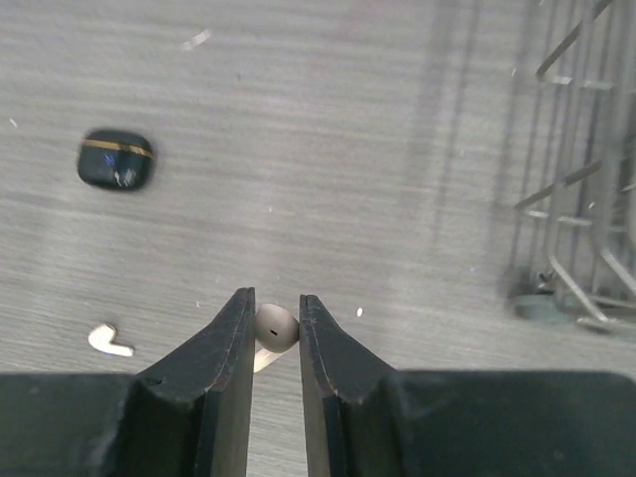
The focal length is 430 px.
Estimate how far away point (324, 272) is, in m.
0.302
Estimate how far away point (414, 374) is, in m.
0.034
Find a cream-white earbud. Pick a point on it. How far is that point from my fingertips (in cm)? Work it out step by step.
Where the fingertips would meet: at (276, 307), depth ≈ 14.9 cm
Cream-white earbud: at (102, 336), depth ≈ 30.2 cm
Forward = object depth − fingertip depth = 30.2 − 14.9 = 15.3 cm
Right of the fingertips ≈ -12.5 cm
Down from the fingertips ≈ 3.9 cm
Straight-line distance = √(forward² + right² + down²) = √(15.3² + (-12.5)² + 3.9²) = 20.1 cm
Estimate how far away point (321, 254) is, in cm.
30.3
